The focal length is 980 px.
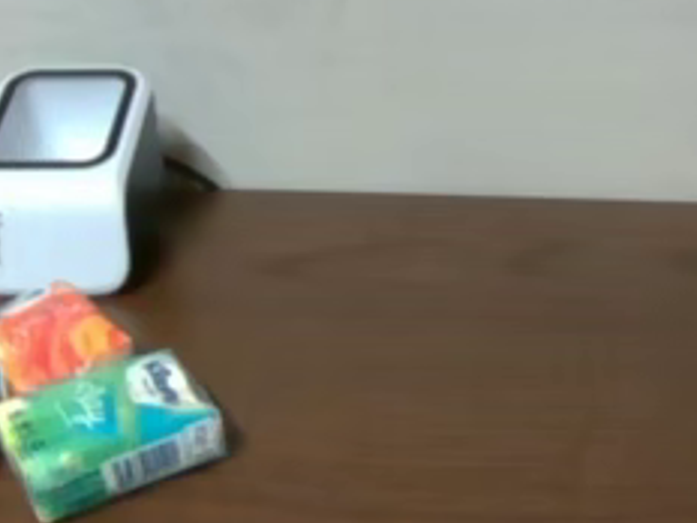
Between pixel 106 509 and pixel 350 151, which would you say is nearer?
pixel 106 509

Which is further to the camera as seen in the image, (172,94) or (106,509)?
(172,94)

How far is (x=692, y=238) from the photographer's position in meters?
0.54

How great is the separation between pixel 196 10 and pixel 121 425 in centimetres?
30.6

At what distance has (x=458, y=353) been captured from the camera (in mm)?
448

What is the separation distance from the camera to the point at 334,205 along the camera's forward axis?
1.993ft

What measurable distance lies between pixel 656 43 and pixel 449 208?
6.00 inches

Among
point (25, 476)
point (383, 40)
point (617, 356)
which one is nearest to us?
point (25, 476)

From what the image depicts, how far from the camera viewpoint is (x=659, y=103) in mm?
566

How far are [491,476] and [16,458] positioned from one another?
0.569ft

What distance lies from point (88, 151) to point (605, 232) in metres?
0.28

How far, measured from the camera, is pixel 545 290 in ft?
1.63

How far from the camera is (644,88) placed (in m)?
0.56

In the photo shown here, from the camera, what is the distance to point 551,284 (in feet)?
1.65

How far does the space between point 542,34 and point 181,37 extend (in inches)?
8.31

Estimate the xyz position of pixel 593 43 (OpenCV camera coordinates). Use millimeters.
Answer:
(141, -124, 557)

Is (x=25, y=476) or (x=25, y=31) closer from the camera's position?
(x=25, y=476)

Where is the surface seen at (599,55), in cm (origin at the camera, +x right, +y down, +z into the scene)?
(14.5, -11.8, 56.0)

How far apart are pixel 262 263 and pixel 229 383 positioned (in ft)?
0.39

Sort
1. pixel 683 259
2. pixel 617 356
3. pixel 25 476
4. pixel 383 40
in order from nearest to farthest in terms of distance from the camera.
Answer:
pixel 25 476 < pixel 617 356 < pixel 683 259 < pixel 383 40

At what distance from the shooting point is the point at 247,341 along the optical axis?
1.534 feet

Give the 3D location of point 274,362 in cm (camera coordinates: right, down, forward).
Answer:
(-3.3, 4.7, 44.9)

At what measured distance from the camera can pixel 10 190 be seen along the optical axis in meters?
0.49
